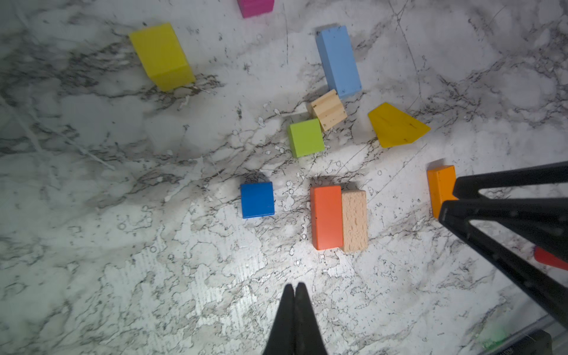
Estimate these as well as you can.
Is the green cube at pixel (304, 132) narrower than a width of 5.7 cm?
(A) Yes (B) No
Answer: A
What is the camera-frame offset (left/right, up/down, forward/back) of the tan cube at pixel (328, 110) relative to the green cube at pixel (304, 132)?
(A) left: 2.4 cm, up: 2.2 cm and forward: 0.6 cm (B) right: 2.4 cm, down: 2.2 cm and forward: 0.6 cm (C) left: 2.4 cm, down: 2.2 cm and forward: 0.6 cm (D) right: 2.4 cm, up: 2.2 cm and forward: 0.6 cm
Answer: D
